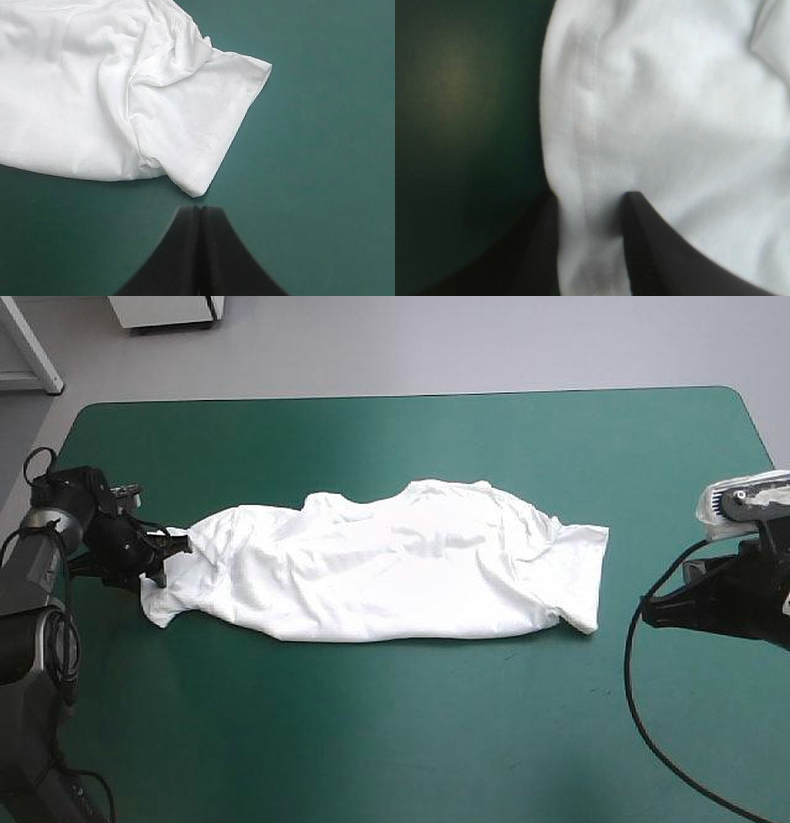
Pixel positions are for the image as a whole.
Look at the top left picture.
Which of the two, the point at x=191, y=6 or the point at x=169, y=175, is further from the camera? The point at x=191, y=6.
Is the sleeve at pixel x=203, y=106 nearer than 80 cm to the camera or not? Yep.
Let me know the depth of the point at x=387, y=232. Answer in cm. Approximately 41.7 cm.
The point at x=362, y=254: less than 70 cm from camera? Yep.
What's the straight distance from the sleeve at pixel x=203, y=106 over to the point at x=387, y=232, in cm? Approximately 22.8 cm.
